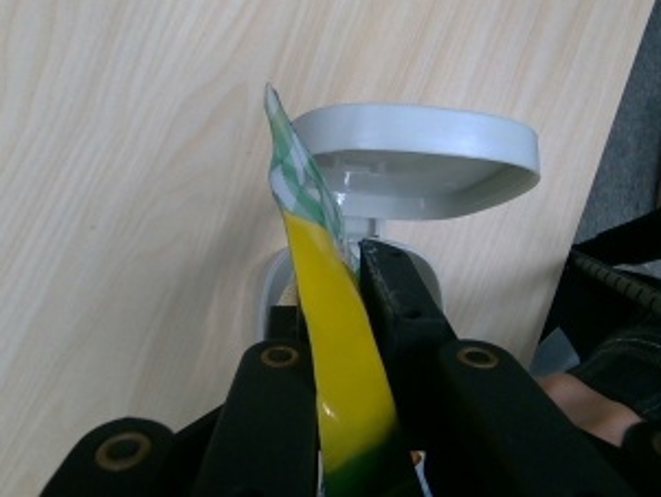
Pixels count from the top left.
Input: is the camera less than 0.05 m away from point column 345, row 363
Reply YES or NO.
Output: NO.
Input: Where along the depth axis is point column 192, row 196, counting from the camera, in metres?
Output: 0.275
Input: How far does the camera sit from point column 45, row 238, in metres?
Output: 0.257
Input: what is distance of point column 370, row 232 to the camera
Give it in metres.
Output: 0.191
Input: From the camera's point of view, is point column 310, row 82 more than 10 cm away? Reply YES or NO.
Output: YES.
